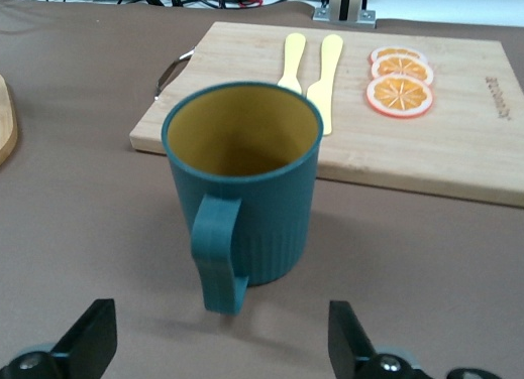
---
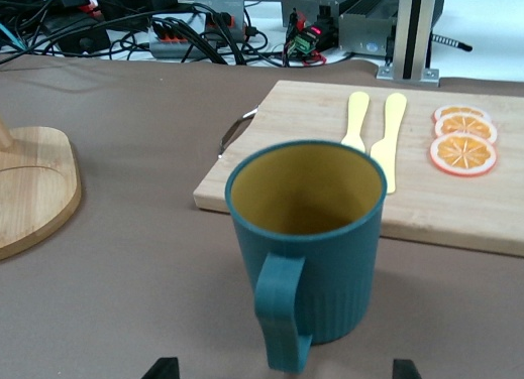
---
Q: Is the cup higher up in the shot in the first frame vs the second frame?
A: Yes.
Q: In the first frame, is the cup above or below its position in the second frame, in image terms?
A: Above.
